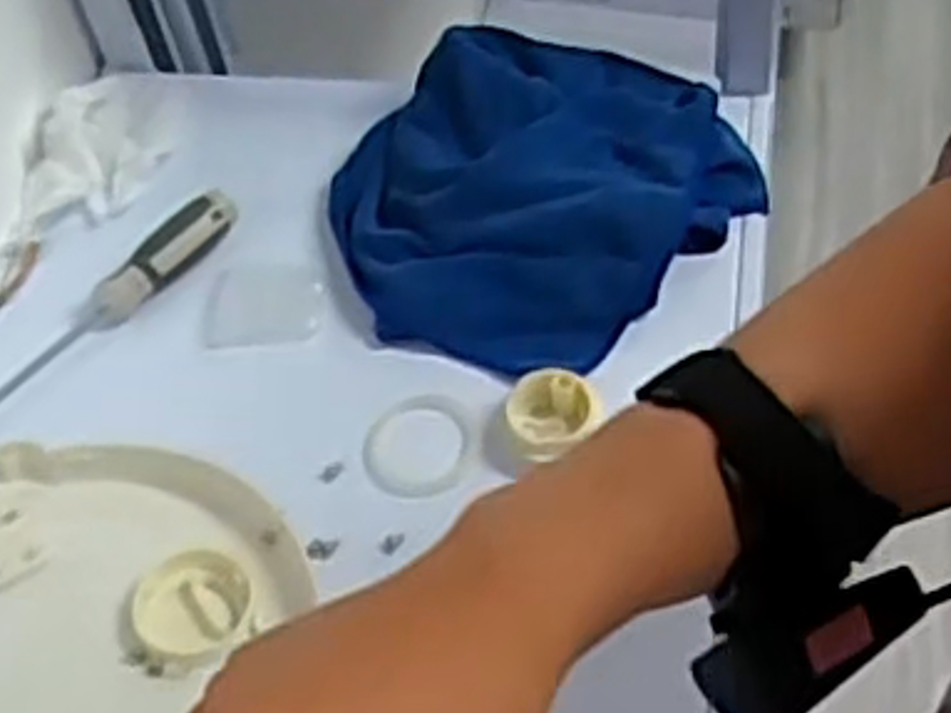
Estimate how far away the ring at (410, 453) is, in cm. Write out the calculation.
Opposite edges: (363, 447), (471, 447)
True size ≈ 5.2 cm
Apparent size = 471 - 363 = 108 px
Focal length ≈ 1480 px
Depth = focal length × true size / apparent size = 1480 × 5.2 / 108 = 71.3 cm
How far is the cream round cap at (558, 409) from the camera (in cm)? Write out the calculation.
Opposite edges: (502, 415), (603, 415)
True size ≈ 4.8 cm
Apparent size = 603 - 502 = 101 px
Depth = focal length × true size / apparent size = 1480 × 4.8 / 101 = 70.3 cm
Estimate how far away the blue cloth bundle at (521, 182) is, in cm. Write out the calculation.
Opposite edges: (328, 201), (768, 201)
True size ≈ 23.4 cm
Apparent size = 768 - 328 = 440 px
Depth = focal length × true size / apparent size = 1480 × 23.4 / 440 = 78.7 cm
